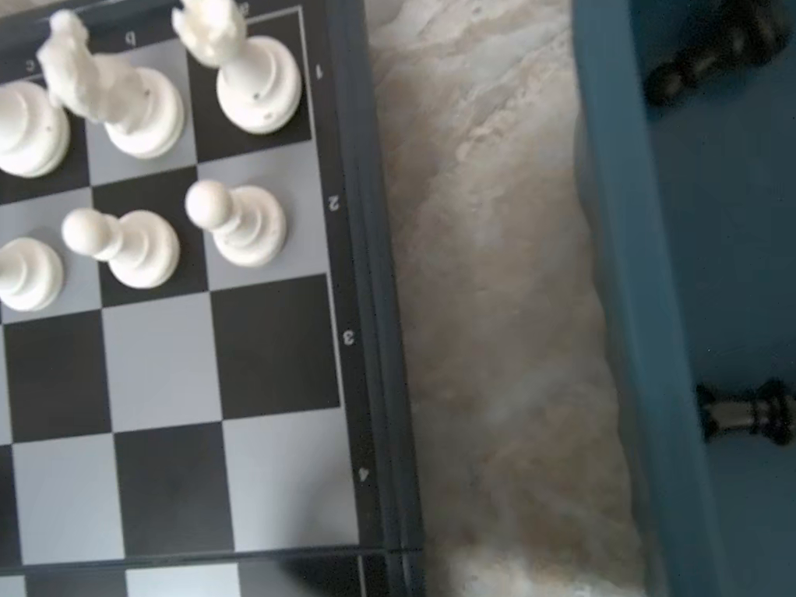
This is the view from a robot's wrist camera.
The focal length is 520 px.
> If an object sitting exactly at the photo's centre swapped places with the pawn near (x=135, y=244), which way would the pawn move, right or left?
Right.
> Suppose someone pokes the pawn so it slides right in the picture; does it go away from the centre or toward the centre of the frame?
Toward the centre.
